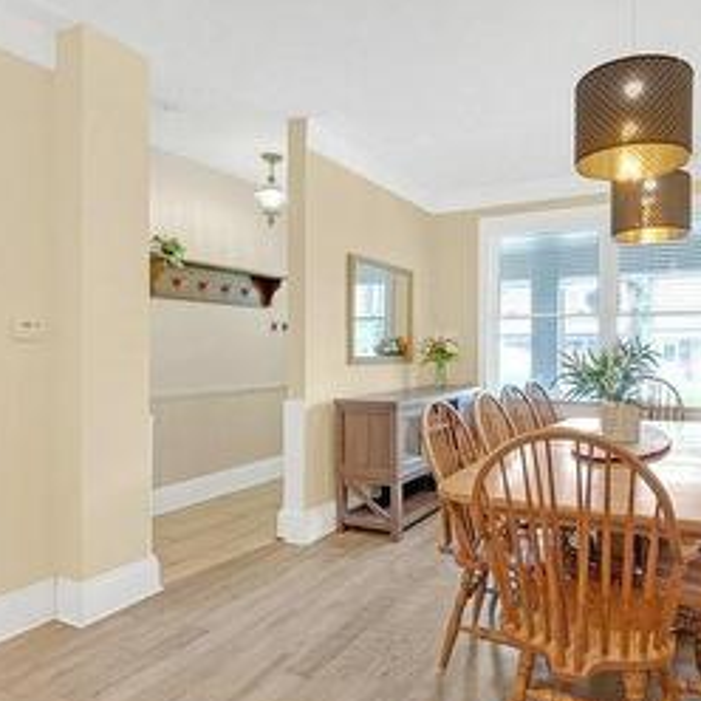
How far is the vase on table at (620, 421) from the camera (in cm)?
241.0
